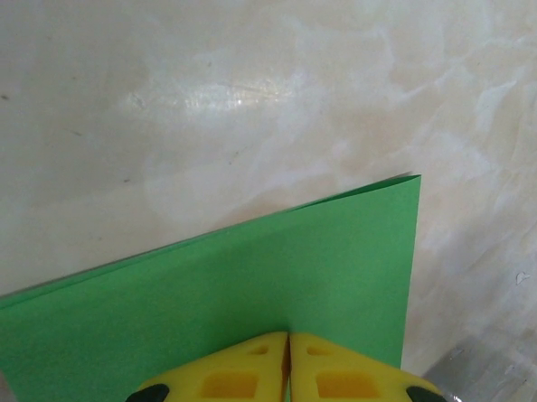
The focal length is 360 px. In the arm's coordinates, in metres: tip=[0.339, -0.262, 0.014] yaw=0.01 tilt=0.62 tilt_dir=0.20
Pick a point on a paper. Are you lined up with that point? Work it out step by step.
Paper: pixel (271, 271)
Spot straight below the gripper: (286, 349)
Offset right in the picture ≈ -0.005 m
Offset up in the picture ≈ 0.025 m
Picture right, in the arm's axes = (cos(yaw), sin(yaw)) = (cos(0.01), sin(0.01)) = (1.000, 0.010)
Picture up, in the arm's axes = (-sin(yaw), cos(yaw)) = (-0.010, 1.000)
Move = offset right × picture right + offset up × picture up = -0.005 × (1.000, 0.010) + 0.025 × (-0.010, 1.000) = (-0.005, 0.025) m
New position = tip + move = (0.339, -0.262) + (-0.005, 0.025) = (0.334, -0.237) m
Distance to move = √((-0.005)² + 0.025²) = 0.025 m
Lined up (within 0.02 m)? 0.025 ≥ 0.02, so no
